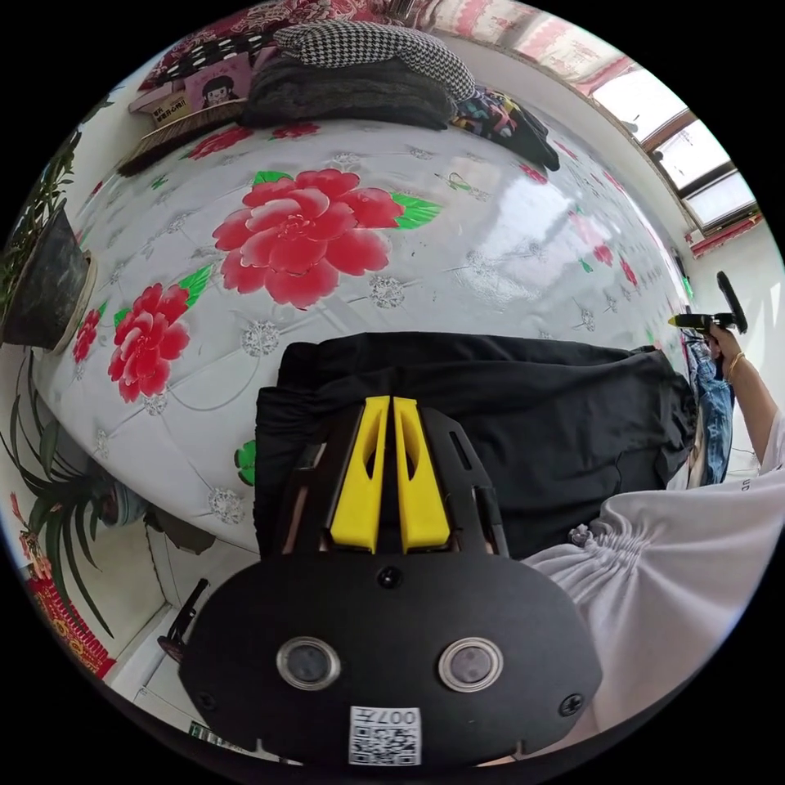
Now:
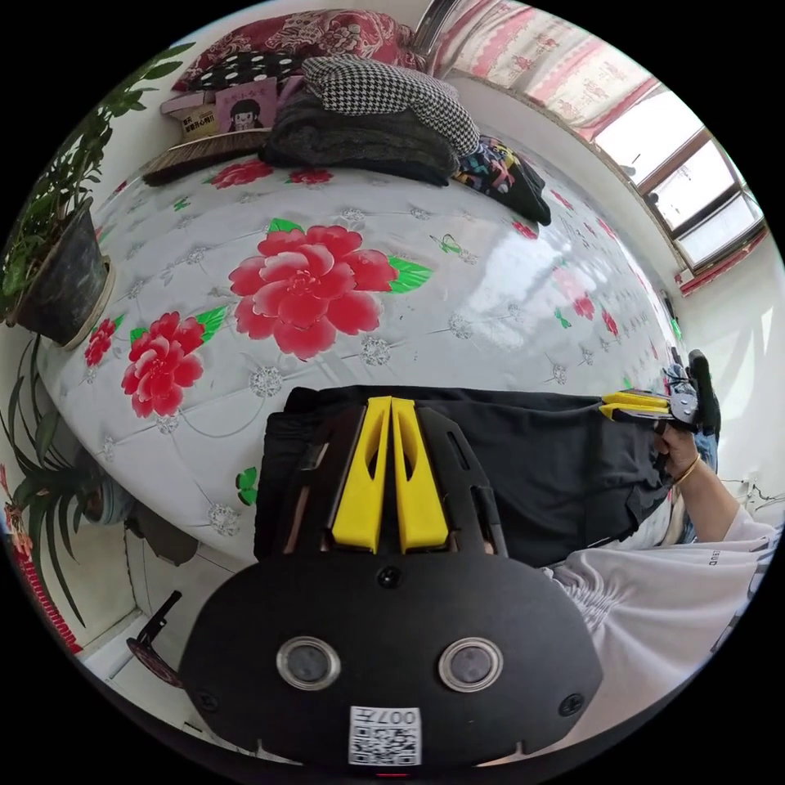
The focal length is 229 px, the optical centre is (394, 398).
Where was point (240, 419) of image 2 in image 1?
[234, 386]
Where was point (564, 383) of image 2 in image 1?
[593, 329]
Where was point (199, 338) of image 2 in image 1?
[183, 304]
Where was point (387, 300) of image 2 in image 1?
[394, 236]
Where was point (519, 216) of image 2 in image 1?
[526, 160]
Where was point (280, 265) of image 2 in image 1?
[269, 213]
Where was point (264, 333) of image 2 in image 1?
[255, 285]
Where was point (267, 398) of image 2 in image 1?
[263, 357]
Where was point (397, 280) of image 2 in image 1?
[404, 216]
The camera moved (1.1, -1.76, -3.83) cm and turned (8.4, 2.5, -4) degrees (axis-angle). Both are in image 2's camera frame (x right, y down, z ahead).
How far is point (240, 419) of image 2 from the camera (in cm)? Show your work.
Same point in image 1: (234, 386)
Lens distortion: too large to triangulate
Depth by eye ≈ 20.5 cm
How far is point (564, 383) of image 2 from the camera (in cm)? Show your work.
Same point in image 1: (593, 329)
Lens distortion: too large to triangulate
Depth by eye ≈ 33.1 cm
